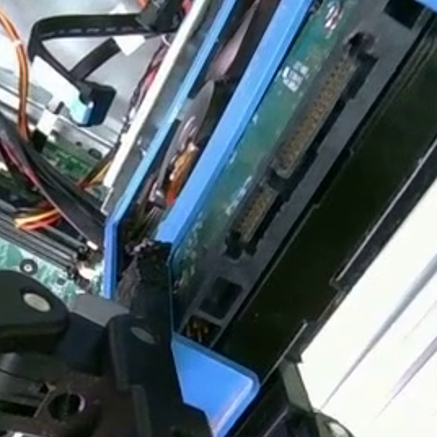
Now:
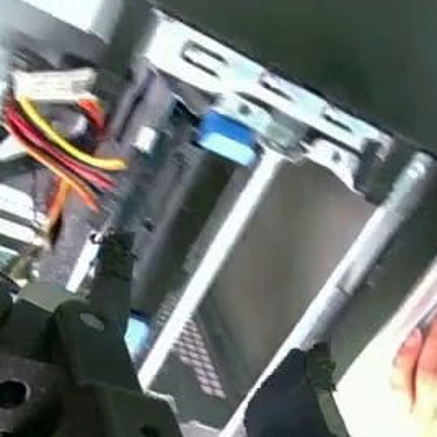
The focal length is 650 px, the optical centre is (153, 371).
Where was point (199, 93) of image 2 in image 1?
out of view
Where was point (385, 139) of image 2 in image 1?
out of view
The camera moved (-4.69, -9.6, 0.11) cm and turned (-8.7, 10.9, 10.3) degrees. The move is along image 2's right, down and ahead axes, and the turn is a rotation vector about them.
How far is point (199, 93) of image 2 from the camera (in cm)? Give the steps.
In image 1: out of view, so can't triangulate
Depth by eye ≈ 19.1 cm
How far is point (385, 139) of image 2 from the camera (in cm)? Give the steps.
In image 1: out of view, so can't triangulate
Depth by eye ≈ 19.5 cm
